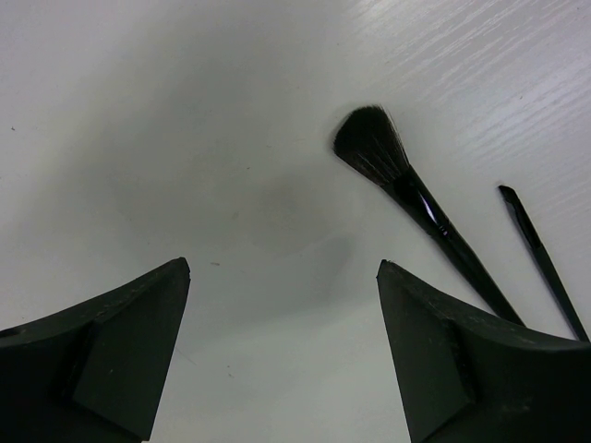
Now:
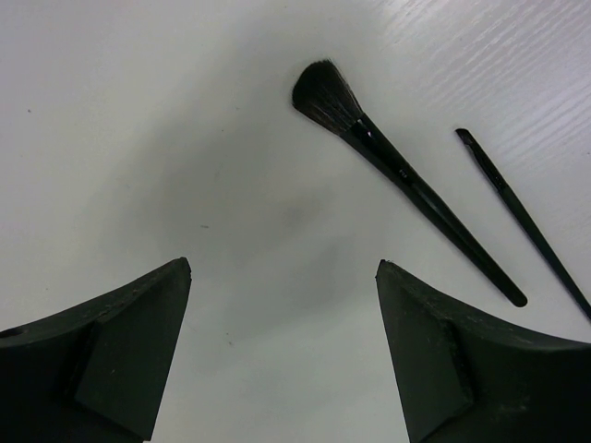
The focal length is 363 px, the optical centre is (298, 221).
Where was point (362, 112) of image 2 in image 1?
[409, 165]
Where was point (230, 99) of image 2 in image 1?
[262, 137]
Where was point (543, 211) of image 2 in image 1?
[569, 268]
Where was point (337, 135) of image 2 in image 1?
[378, 185]
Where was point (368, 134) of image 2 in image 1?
[413, 188]
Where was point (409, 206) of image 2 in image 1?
[439, 256]
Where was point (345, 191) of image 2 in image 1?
[376, 239]
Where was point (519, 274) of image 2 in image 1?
[535, 323]
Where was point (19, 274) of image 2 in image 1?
out of view
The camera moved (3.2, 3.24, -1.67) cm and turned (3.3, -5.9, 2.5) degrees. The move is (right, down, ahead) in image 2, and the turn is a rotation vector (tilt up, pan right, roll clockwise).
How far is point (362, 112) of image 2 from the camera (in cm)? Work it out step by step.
Match in image 1: (409, 165)
Lens distortion: small
Without the rotation = (409, 165) rotated by (-3.3, 5.9, -2.5) degrees = (448, 179)
Parallax in x = 448 − 362 = 86 px
Pixels from centre = 448 − 298 = 150 px
Depth = (focal length × move right − pixels from centre × move ahead) ÷ parallax = (363 × 3.2 − 150 × (-1.67)) ÷ 86 = (1161.6 − (-250.5)) ÷ 86 = 1412.1 ÷ 86 = 16.4 cm
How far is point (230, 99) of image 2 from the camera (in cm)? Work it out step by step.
Match in image 1: (262, 137)
Lens distortion: small
Without the rotation = (262, 137) rotated by (-3.3, 5.9, -2.5) degrees = (297, 160)
Parallax in x = 297 − 230 = 67 px
Pixels from centre = 297 − 298 = -1 px
Depth = (focal length × move right − pixels from centre × move ahead) ÷ parallax = (363 × 3.2 − (-1) × (-1.67)) ÷ 67 = (1161.6 − 1.67) ÷ 67 = 1159.93 ÷ 67 = 17.3 cm
